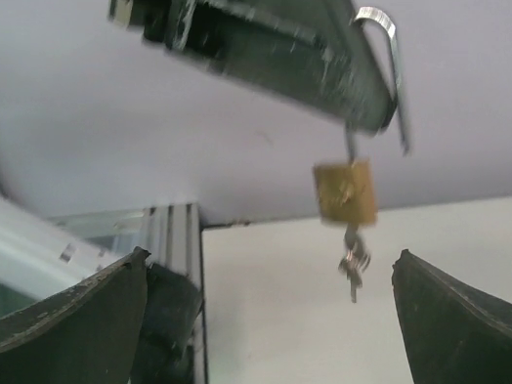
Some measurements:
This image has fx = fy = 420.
Q1. What is the depth gap between the gripper fingertips and the brass padlock at pixel x=346, y=195, along the approach direction only?
[A] 18 mm
[B] 46 mm
[C] 72 mm
[D] 29 mm
A1. D

Q2. Follow the gripper's pointing line: does it get within 18 mm of the brass padlock at pixel x=346, y=195?
[A] Yes
[B] No
A2. B

